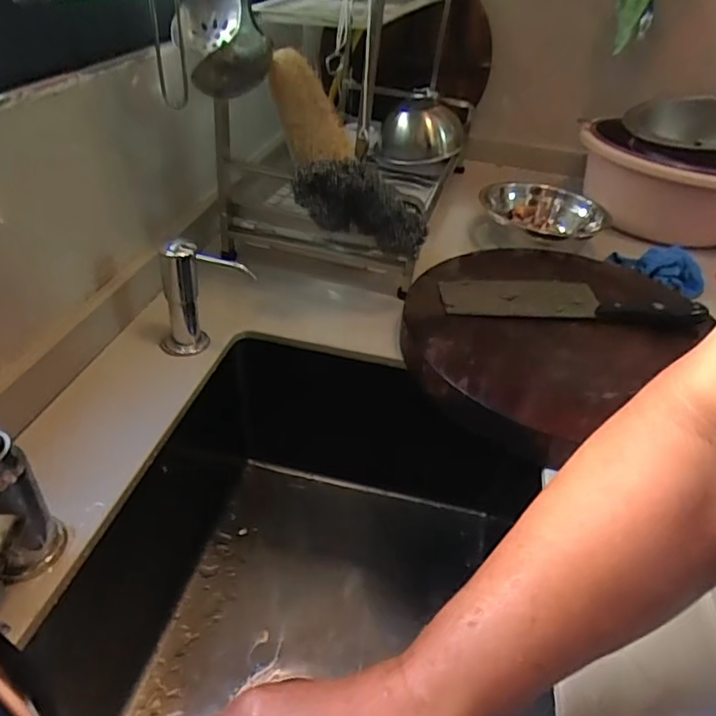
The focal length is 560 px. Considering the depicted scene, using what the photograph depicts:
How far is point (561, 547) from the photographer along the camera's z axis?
290mm

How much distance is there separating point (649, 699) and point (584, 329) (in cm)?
36.6

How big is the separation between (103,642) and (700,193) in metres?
1.030

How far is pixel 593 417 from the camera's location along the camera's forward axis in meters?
0.512

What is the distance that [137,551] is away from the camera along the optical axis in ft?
2.123

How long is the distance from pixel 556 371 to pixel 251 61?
426 mm

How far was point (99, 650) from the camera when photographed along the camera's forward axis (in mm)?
580

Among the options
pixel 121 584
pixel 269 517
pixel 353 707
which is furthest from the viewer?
pixel 269 517

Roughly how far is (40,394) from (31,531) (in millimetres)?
281

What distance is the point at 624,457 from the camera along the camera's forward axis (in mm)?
299

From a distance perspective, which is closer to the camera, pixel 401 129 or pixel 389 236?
pixel 389 236

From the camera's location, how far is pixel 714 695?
1.168 ft

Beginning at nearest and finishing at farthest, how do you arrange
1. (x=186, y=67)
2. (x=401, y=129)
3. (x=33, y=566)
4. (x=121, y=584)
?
(x=33, y=566) < (x=186, y=67) < (x=121, y=584) < (x=401, y=129)

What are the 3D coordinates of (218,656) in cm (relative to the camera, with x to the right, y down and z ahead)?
(-14.4, 30.8, 57.4)

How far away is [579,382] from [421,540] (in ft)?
0.931

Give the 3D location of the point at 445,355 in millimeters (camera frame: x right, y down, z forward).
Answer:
(88, -2, 563)

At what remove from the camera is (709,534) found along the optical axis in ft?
0.935

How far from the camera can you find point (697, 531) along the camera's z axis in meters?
0.284

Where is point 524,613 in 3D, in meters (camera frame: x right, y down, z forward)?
(0.084, 0.129, 0.281)

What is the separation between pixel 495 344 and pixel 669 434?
0.286 metres

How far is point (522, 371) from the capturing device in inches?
21.59

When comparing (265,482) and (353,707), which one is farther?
(265,482)

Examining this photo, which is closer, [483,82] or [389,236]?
[389,236]
